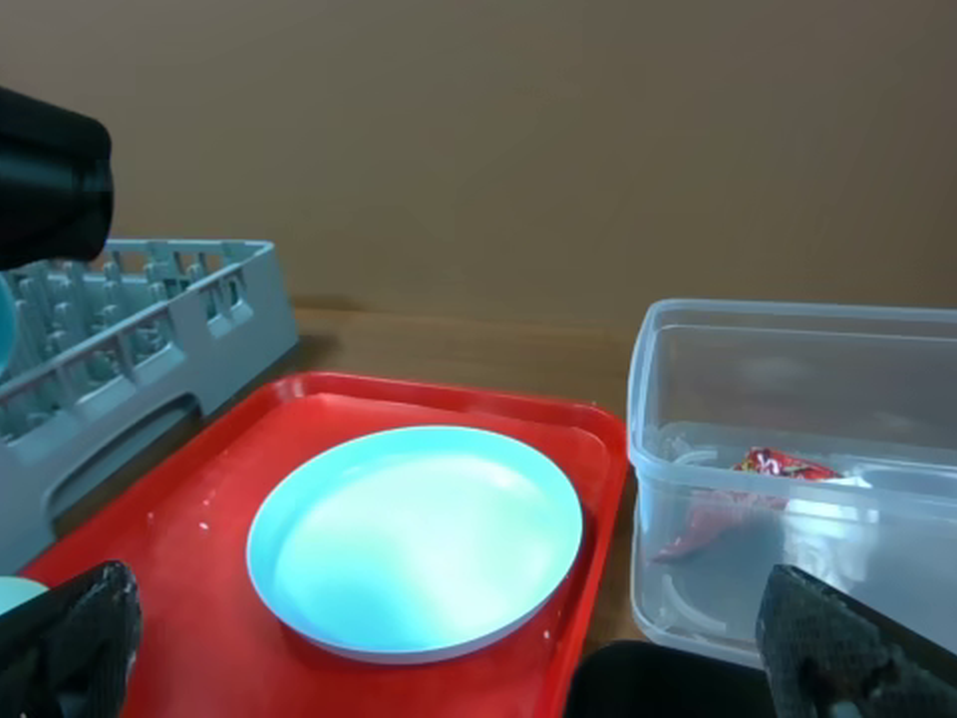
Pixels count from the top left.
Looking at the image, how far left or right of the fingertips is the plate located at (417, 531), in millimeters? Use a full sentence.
To line the gripper up with the plate located at (417, 531), it needs to move 20 mm to the left.
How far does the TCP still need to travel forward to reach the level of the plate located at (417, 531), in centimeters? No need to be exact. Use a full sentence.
Looking down the gripper's axis, the fingertips are behind the plate located at (417, 531) by 23 cm.
